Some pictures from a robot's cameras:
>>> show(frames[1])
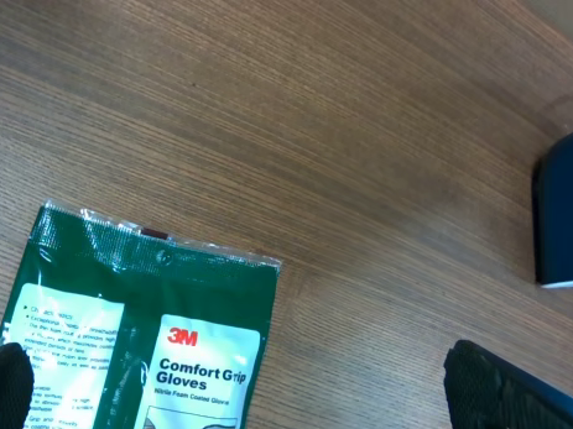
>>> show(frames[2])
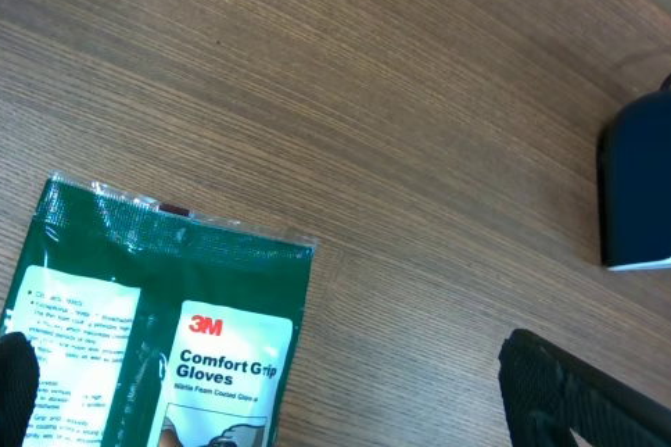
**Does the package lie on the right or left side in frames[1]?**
left

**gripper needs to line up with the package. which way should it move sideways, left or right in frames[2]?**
left

